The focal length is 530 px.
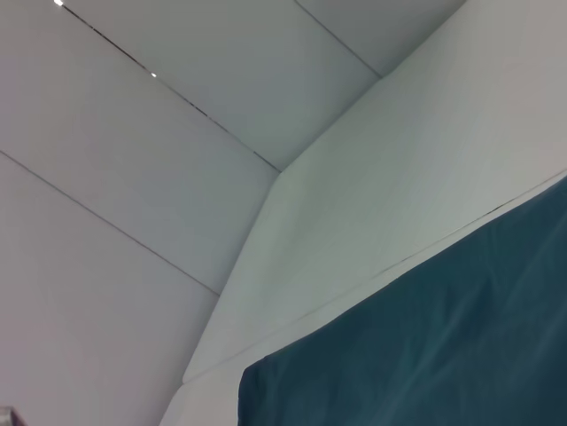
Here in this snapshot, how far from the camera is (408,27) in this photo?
100.4 cm

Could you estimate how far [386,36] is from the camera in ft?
3.368

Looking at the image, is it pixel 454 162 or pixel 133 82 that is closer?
pixel 454 162

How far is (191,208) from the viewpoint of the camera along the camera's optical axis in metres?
1.178

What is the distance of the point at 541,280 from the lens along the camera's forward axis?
374 mm

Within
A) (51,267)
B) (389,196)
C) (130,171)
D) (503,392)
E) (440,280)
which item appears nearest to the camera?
(503,392)

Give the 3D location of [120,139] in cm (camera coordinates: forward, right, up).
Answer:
(114.3, -35.7, 16.1)

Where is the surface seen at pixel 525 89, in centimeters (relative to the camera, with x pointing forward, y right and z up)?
(56.5, 24.7, 13.2)

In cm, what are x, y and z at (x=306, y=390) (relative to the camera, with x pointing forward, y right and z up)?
(55.4, 1.9, -18.0)

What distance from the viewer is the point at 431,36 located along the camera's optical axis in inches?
38.89

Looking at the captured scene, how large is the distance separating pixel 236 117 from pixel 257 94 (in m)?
0.092

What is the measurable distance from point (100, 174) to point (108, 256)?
0.577ft

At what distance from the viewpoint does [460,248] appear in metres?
0.481

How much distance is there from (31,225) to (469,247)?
31.68 inches

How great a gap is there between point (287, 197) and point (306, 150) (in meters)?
0.161

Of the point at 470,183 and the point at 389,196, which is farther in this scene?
the point at 389,196

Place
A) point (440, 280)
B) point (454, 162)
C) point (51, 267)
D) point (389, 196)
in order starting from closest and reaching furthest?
1. point (440, 280)
2. point (454, 162)
3. point (389, 196)
4. point (51, 267)

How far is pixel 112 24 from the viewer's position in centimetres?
115.1

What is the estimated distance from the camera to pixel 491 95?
2.050 ft

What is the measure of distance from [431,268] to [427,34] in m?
0.643

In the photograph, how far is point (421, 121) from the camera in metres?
0.765

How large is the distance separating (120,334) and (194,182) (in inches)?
14.75

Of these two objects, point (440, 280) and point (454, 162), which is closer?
point (440, 280)
